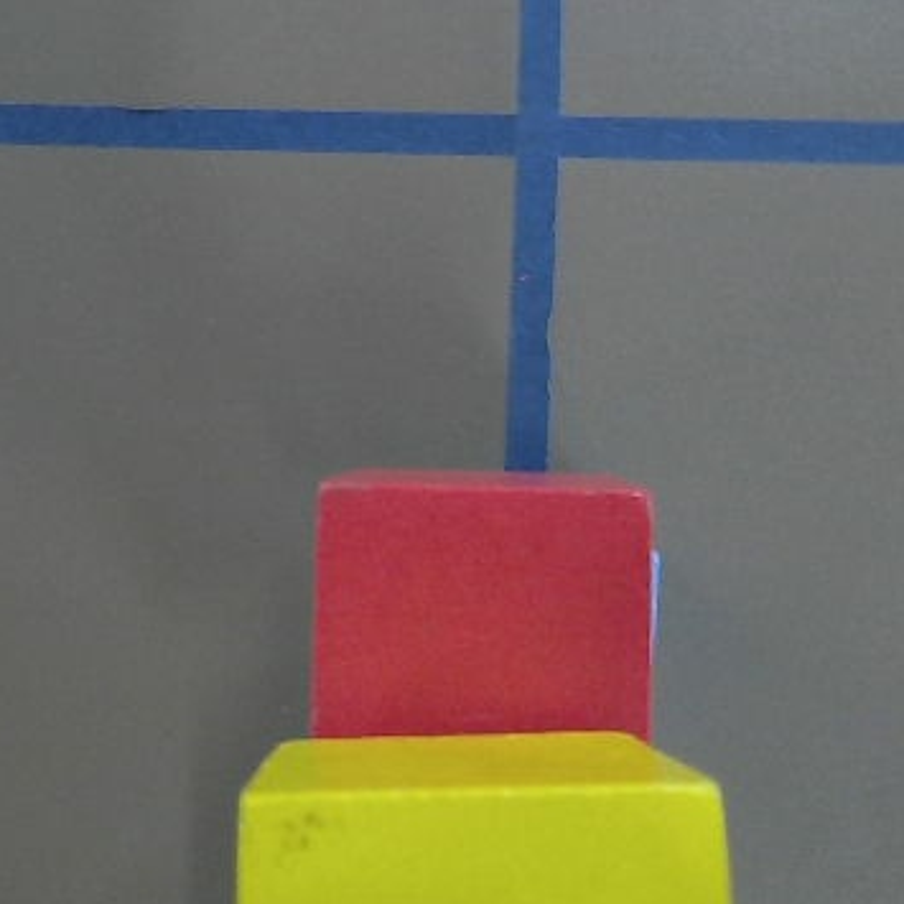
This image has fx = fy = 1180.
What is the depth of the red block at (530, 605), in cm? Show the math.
Physical size ≈ 5.0 cm
Edges: (317, 604), (653, 606)
Apparent size = √((653 - 317)² + (606 - 604)²) = 336 px
Depth = focal length · physical size / apparent size = 1180 · 5.0 / 336 = 17.6 cm
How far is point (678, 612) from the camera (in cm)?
27.0
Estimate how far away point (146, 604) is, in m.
0.281
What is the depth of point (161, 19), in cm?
28.9
